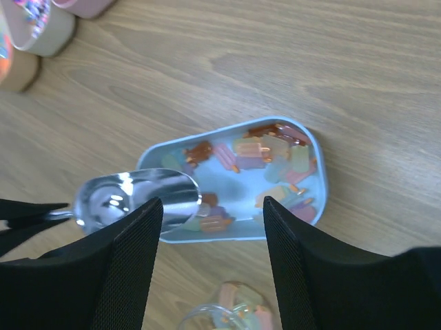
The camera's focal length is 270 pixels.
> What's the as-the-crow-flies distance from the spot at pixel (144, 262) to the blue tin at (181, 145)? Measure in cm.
19.3 cm or so.
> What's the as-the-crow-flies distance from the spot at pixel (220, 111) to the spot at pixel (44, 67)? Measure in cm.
32.7 cm or so.
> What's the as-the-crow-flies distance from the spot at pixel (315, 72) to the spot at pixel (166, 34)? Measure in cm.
18.3 cm or so.
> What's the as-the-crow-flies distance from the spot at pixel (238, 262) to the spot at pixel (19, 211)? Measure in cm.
20.8 cm or so.
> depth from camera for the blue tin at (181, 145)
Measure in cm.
Close to 29.3 cm.
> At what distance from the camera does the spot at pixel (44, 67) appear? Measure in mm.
It's about 426 mm away.
